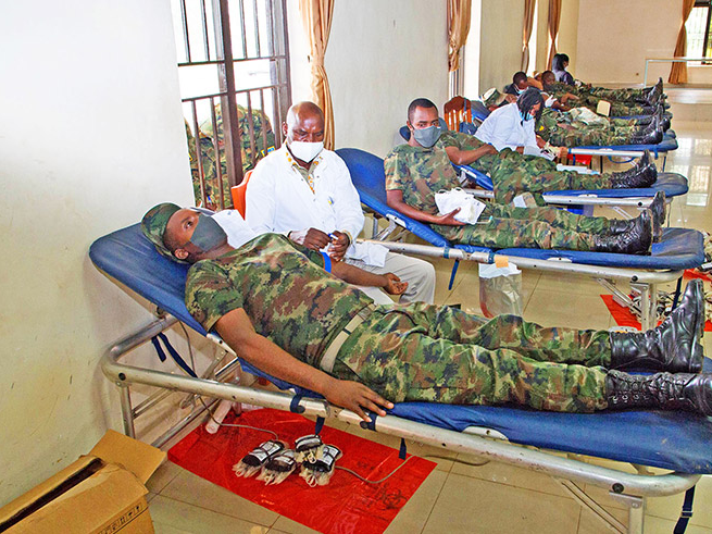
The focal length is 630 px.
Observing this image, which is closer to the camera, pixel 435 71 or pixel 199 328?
pixel 199 328

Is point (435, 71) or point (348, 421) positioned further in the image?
point (435, 71)

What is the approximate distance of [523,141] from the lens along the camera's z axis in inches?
194

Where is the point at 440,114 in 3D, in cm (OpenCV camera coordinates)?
(81, -146, 601)

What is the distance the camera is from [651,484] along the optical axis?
143cm

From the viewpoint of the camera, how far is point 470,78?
696 cm

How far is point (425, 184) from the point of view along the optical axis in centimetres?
360

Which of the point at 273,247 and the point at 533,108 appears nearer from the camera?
the point at 273,247

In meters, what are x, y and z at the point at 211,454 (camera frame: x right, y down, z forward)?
(-0.55, 0.71, 2.43)

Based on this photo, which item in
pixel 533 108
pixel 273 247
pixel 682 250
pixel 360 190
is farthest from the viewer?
pixel 533 108

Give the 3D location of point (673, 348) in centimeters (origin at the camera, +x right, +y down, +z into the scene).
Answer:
(92, 24, 179)

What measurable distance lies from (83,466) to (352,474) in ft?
2.89

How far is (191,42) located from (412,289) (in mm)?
1558

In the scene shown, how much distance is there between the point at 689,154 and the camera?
24.8 ft

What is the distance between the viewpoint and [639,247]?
2.85m

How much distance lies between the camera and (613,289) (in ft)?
9.82

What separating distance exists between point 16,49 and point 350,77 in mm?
2497

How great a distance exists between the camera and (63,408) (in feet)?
6.89

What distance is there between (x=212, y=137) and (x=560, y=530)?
94.5 inches

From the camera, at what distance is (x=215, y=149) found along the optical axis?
3.29 m

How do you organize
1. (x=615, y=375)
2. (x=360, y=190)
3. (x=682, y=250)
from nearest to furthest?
(x=615, y=375), (x=682, y=250), (x=360, y=190)

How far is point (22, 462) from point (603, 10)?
15.8m

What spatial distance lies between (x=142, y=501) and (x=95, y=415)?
465 millimetres
